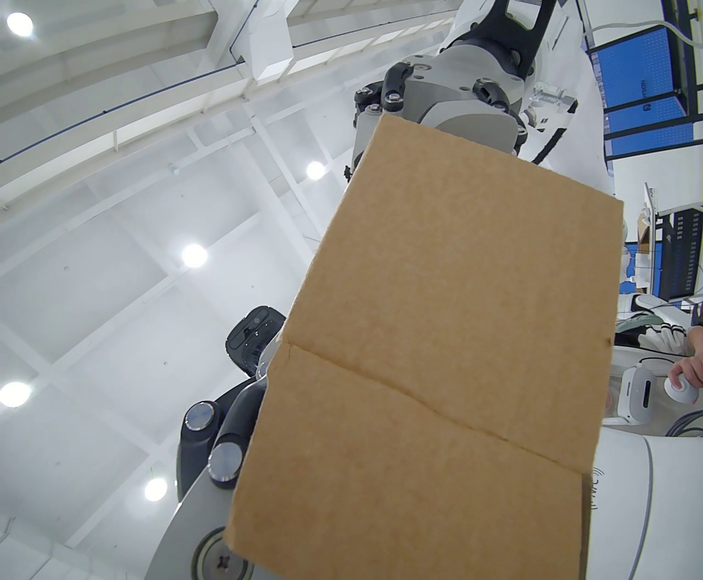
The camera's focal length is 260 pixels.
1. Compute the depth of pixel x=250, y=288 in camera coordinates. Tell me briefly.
About 3.5 m.
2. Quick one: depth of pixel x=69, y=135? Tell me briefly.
Somewhere near 2.2 m.
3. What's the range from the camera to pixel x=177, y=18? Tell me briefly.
Maybe 2.4 m.
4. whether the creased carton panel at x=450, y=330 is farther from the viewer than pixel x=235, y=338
No
